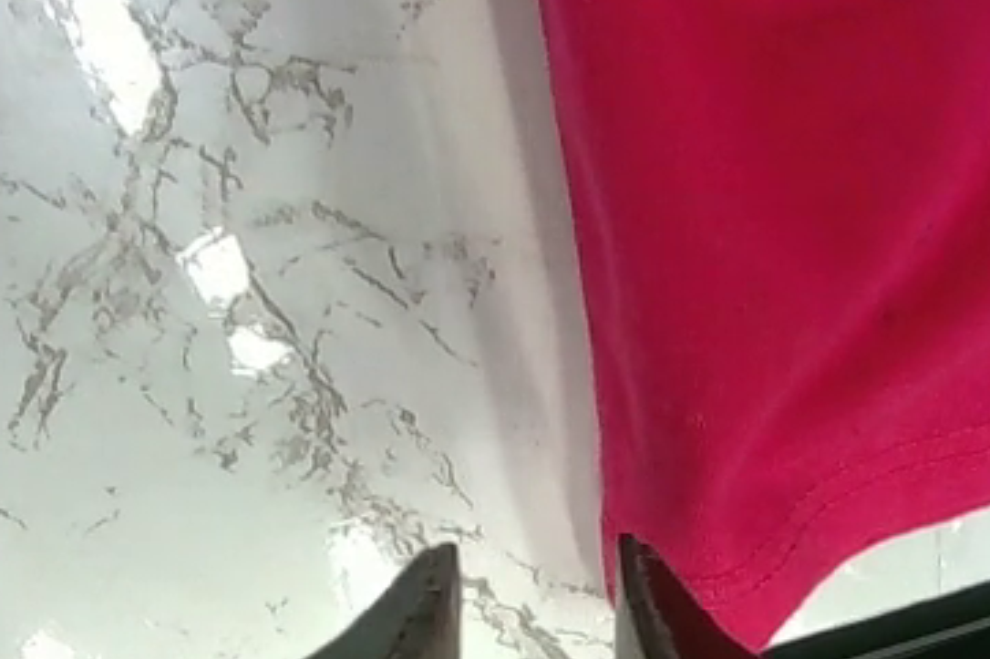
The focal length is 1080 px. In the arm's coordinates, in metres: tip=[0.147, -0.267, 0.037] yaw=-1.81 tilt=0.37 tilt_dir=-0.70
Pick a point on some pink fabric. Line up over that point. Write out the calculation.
Pink fabric: pixel (980, 108)
Spot straight below the gripper: (500, 460)
Error right in the picture ≈ 0.067 m
Error up in the picture ≈ 0.056 m
Picture right, in the arm's axes = (cos(yaw), sin(yaw)) = (cos(-1.81), sin(-1.81)) = (-0.237, -0.972)
Picture up, in the arm's axes = (-sin(yaw), cos(yaw)) = (0.972, -0.237)
Move = error right × picture right + error up × picture up = 0.067 × (-0.237, -0.972) + 0.056 × (0.972, -0.237) = (0.039, -0.078) m
Target = tip + move = (0.147, -0.267) + (0.039, -0.078) = (0.186, -0.345) m
Length of the move = √(0.039² + (-0.078)²) = 0.087 m
Already lined up (within 0.02 m)? 0.087 ≥ 0.02, so no
